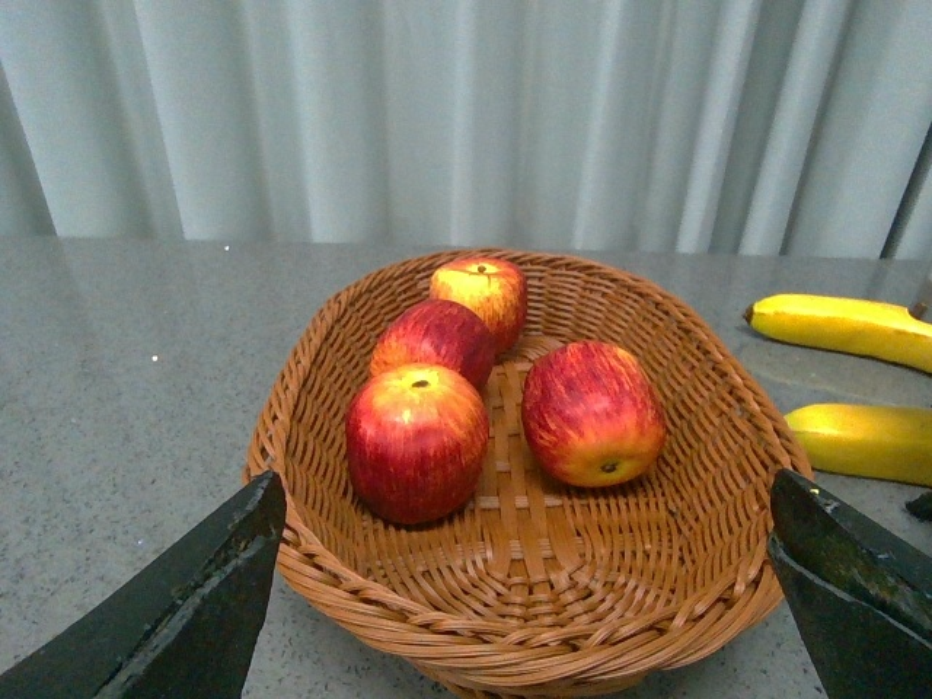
In the tool frame, the apple basket located at (699, 613) is offset from the fingertips by 2.4 inches right, 3.3 inches down and 1.4 inches forward.
The left/right gap between the gripper fingers and the apples located at (418, 441) measures 1.1 inches left.
Moving straight along its axis, the tool tip reaches the level of the apples located at (418, 441) after 4.8 inches.
